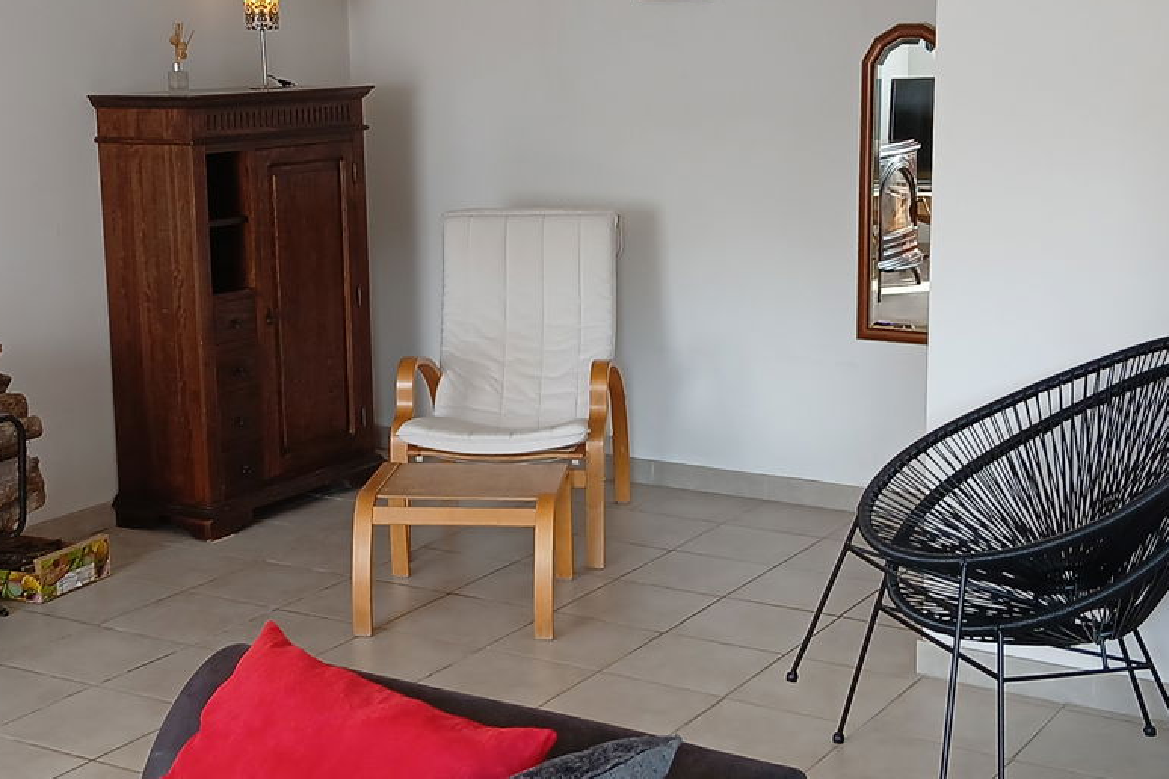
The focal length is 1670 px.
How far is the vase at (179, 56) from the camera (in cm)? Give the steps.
Opposite edges: (180, 22), (178, 90)
Physical size: about 22.8 cm
Size in pixels = sqrt((180 - 178)^2 + (90 - 22)^2) = 68 px
Depth = focal length * physical size / size in pixels = 1670 * 22.8 / 68 = 559.9 cm
